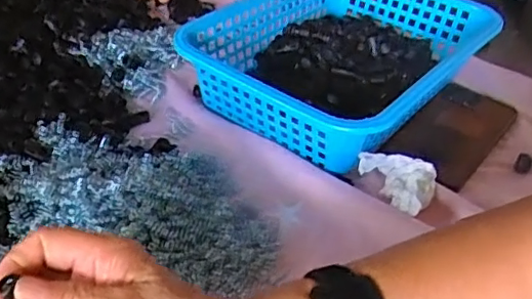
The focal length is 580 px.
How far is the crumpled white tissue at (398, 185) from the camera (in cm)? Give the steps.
Edges: (359, 174), (437, 174)
True span ≈ 6.4 cm
Span in the image = 437 − 359 = 78 px
Distance from the camera = focal length × true span ÷ span in the image = 580 × 6.4 ÷ 78 = 47.6 cm
